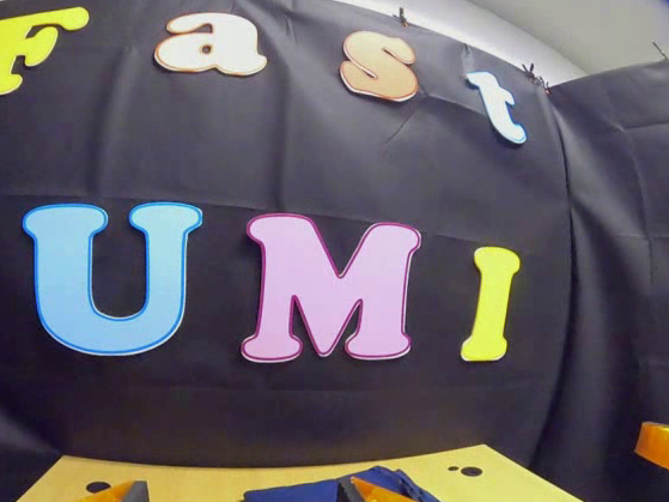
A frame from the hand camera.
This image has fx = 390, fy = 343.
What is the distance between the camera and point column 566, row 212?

approx. 1.019 metres

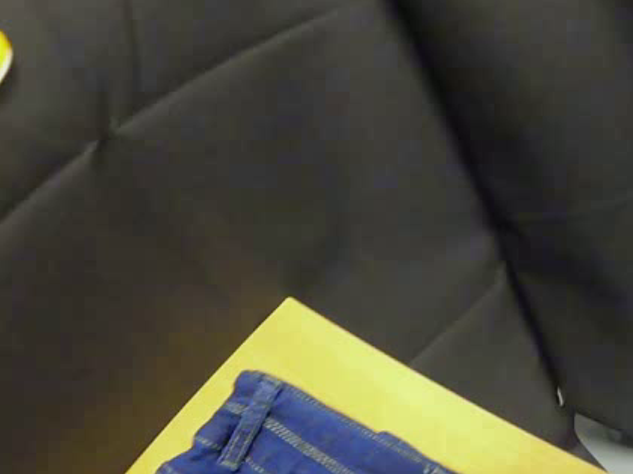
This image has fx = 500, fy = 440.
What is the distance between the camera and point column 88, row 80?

approx. 0.266 metres

